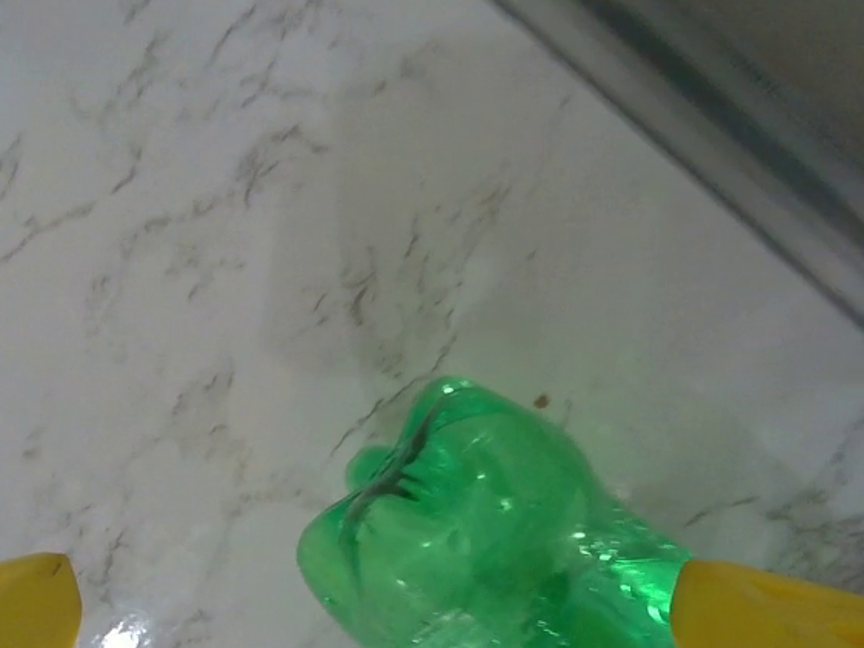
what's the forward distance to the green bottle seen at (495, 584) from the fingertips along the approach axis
0.5 in.
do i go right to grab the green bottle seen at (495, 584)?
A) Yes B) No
A
